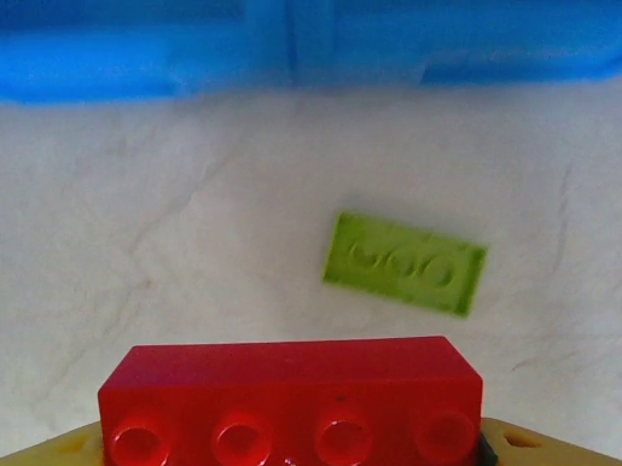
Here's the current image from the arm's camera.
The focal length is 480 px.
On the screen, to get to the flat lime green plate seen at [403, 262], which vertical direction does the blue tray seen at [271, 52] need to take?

Down

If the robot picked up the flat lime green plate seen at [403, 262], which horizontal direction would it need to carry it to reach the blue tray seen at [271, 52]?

Left

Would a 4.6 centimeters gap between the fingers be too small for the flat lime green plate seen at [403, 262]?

No

